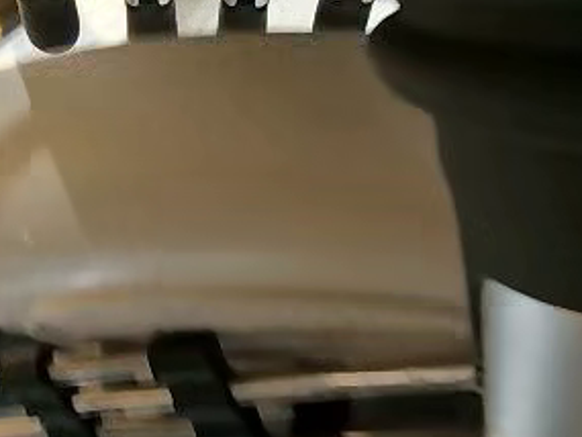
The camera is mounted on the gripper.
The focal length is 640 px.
Input: Can you tell if point (433, 54) is closer to the camera than point (205, 254)?
Output: Yep.
Input: Can you tell if point (68, 368) is closer to the camera than point (280, 113)?
Output: Nope.
Input: Can you tell if point (195, 372) is closer to the camera than point (148, 184)?
Output: Nope.
Input: Need depth of point (162, 307) from the camera. Give it in mm.
Output: 126mm.
